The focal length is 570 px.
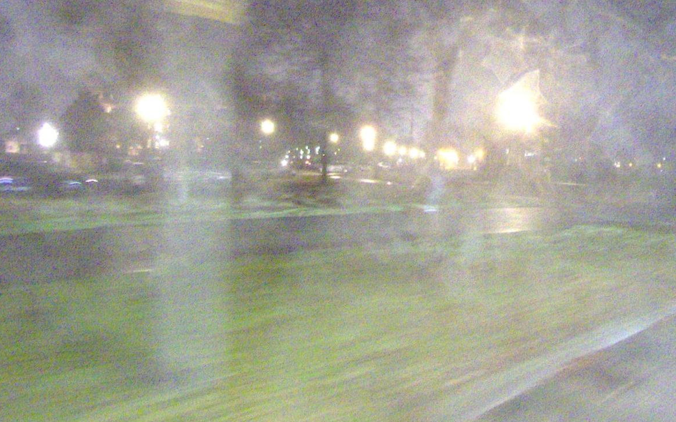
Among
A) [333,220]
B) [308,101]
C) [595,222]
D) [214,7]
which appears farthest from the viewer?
[308,101]

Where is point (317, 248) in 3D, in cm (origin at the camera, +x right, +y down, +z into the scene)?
(-31, 55, 893)

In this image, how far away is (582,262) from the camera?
8.34 m

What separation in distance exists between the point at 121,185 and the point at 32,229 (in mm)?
18255

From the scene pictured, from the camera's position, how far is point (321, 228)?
1127 cm

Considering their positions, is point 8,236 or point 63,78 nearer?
point 8,236

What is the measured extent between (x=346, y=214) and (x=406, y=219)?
153 cm

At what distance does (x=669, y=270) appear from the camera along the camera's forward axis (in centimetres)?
777

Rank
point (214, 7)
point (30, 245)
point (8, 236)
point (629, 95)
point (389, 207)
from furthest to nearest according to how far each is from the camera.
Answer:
point (629, 95), point (389, 207), point (8, 236), point (30, 245), point (214, 7)

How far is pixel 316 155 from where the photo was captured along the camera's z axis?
1176 inches

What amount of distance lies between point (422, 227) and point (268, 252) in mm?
4423

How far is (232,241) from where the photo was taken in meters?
9.55

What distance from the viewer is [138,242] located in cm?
897

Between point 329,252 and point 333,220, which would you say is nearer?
point 329,252

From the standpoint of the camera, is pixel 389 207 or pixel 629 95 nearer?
pixel 389 207

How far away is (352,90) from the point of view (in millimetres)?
24066

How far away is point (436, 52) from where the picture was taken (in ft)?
22.3

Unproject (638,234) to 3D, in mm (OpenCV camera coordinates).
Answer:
(6197, 455, 11697)

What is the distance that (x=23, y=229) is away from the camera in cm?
988

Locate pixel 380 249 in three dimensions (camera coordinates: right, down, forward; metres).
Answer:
(0.66, 0.57, 8.94)

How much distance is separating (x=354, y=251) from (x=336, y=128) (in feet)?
61.0

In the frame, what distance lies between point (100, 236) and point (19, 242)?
1180mm

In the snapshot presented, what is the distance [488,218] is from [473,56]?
7.41 m
